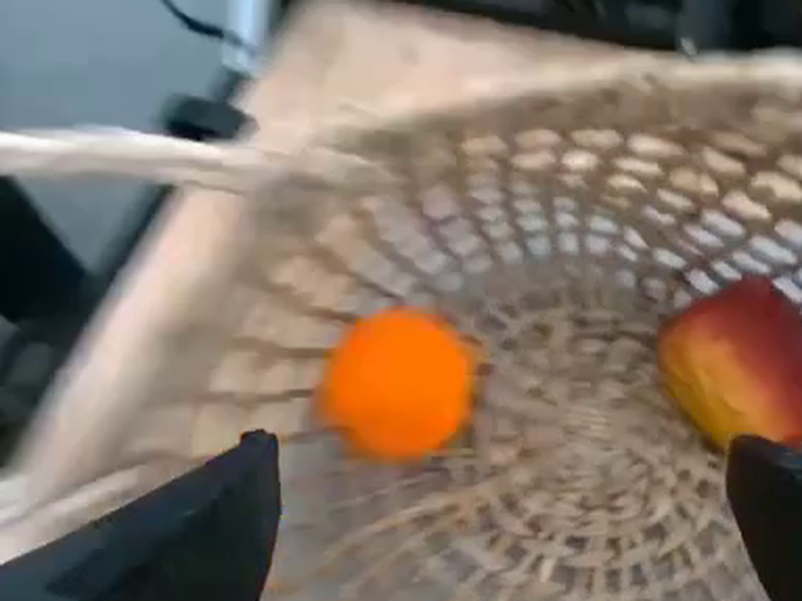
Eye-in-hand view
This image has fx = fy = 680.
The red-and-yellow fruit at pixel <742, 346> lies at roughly 316 mm from the camera.
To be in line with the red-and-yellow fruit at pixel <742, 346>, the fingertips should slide 125 mm to the right.
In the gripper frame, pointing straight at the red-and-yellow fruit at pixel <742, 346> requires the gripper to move down.
